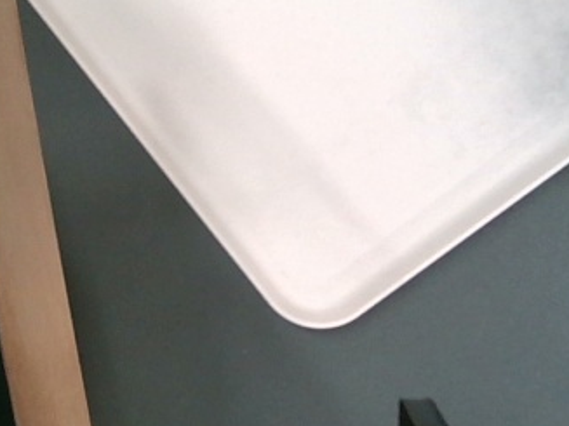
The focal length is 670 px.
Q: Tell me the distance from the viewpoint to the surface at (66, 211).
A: About 0.397 metres
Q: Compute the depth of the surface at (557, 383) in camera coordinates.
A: About 0.377 metres
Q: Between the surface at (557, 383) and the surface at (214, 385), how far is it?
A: About 0.191 metres
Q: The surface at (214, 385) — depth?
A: About 0.403 metres
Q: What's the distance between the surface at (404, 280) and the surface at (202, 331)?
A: About 0.121 metres
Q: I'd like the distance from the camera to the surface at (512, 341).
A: About 0.377 metres
